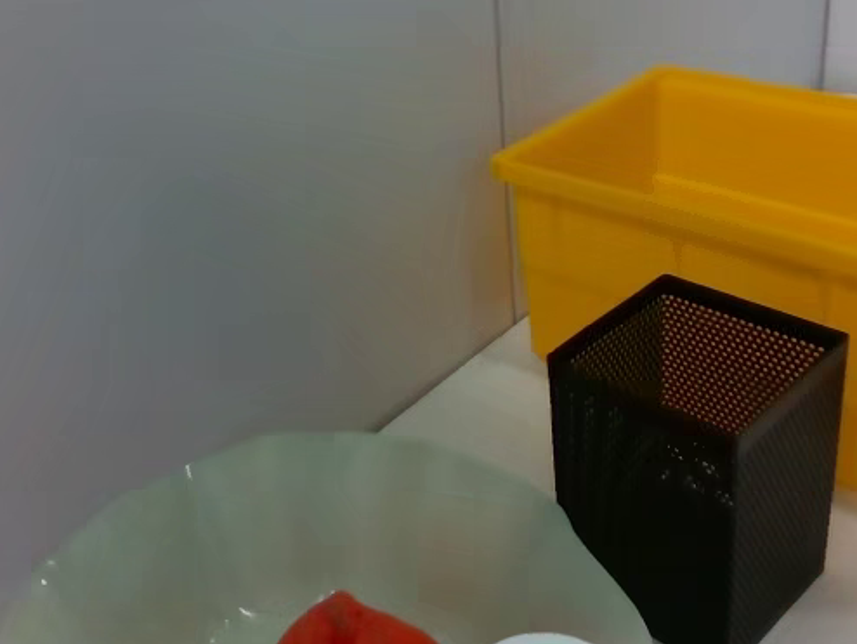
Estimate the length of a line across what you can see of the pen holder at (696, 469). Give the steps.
Actual size ~ 9.7 cm
Opposite edges: (554, 454), (832, 482)
Size in pixels = sqrt((832 - 554)**2 + (482 - 454)**2) = 279 px
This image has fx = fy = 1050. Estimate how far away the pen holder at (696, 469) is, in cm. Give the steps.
Distance from the camera = focal length * actual size / size in pixels = 1050 * 9.7 / 279 = 36.5 cm
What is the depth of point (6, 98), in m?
0.34
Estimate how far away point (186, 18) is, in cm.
38.2
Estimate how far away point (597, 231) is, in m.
0.48
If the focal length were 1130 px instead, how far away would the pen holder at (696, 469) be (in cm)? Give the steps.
Distance from the camera = focal length * actual size / size in pixels = 1130 * 9.7 / 279 = 39.3 cm
